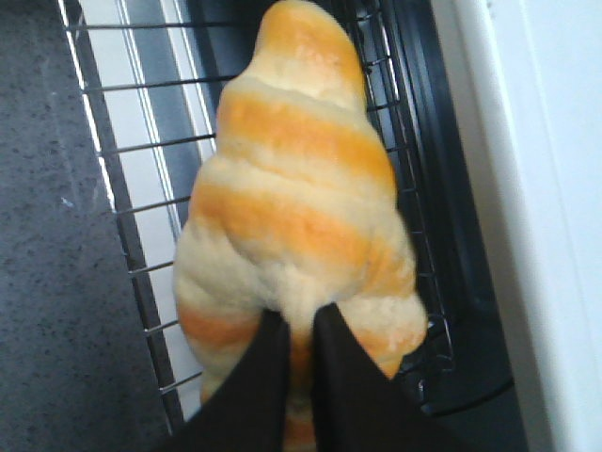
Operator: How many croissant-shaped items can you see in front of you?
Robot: You can see one croissant-shaped item.
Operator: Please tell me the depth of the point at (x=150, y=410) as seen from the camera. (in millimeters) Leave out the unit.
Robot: 244
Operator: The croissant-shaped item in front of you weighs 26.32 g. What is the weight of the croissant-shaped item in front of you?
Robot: The croissant-shaped item weighs 26.32 g.
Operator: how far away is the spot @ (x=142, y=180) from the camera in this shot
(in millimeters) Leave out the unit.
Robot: 219
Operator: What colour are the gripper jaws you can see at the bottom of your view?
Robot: Black
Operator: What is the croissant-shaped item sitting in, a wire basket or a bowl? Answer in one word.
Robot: Basket
